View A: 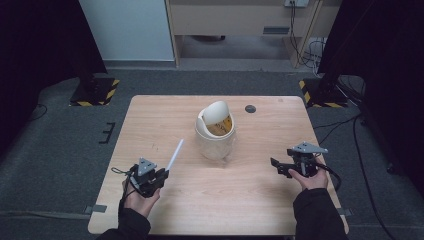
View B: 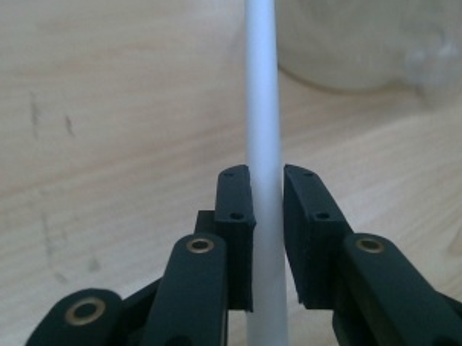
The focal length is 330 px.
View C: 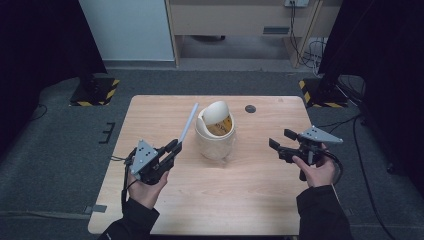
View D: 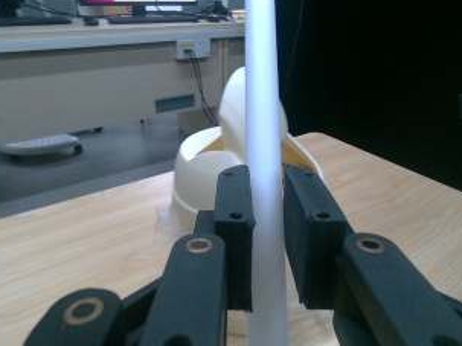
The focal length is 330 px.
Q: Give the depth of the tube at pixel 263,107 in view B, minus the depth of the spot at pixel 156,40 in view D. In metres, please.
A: -1.341 m.
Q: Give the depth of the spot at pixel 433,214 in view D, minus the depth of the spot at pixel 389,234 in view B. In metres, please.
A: 0.284 m.
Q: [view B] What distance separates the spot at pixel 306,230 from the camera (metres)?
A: 0.079 m.
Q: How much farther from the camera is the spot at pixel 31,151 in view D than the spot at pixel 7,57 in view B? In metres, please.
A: 1.585 m.
